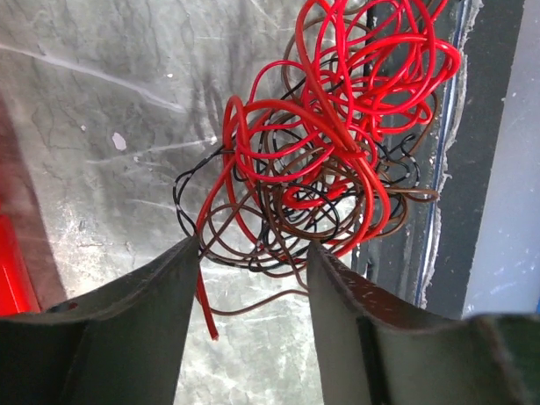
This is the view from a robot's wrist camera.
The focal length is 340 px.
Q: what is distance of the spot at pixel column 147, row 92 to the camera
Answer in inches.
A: It's roughly 6.1 inches from the lens.
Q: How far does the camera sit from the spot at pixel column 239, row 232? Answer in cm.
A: 19.6 centimetres.
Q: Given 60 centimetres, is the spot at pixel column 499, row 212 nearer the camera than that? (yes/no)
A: Yes
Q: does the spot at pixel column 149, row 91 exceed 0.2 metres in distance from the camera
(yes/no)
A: No
